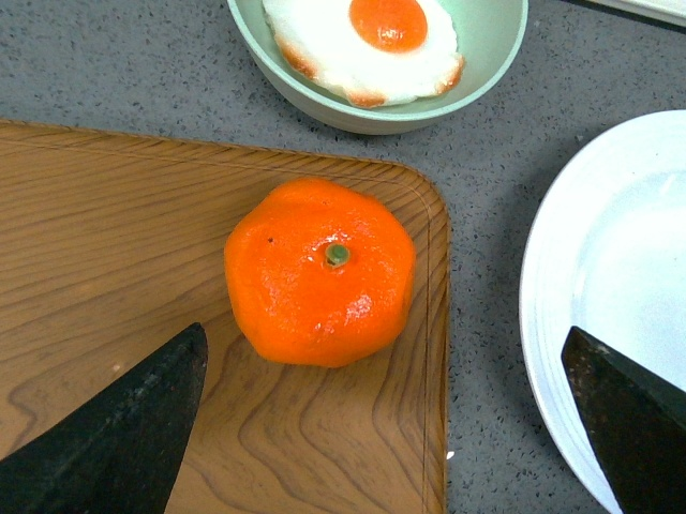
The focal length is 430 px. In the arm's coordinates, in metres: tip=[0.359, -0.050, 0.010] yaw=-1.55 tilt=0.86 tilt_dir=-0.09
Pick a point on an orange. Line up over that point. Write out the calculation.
Orange: at (319, 273)
Spot straight below the gripper: (350, 362)
Offset right in the image ≈ -0.012 m
Offset up in the image ≈ 0.026 m
Image right, in the arm's axes = (cos(yaw), sin(yaw)) = (cos(-1.55), sin(-1.55)) = (0.021, -1.000)
Image up, in the arm's axes = (-sin(yaw), cos(yaw)) = (1.000, 0.021)
Move = offset right × image right + offset up × image up = -0.012 × (0.021, -1.000) + 0.026 × (1.000, 0.021) = (0.026, 0.013) m
New position = tip + move = (0.359, -0.050) + (0.026, 0.013) = (0.385, -0.037) m
Distance to move = √(0.026² + 0.013²) = 0.029 m
Lined up before the move (within 0.02 m)? 0.029 ≥ 0.02, so no
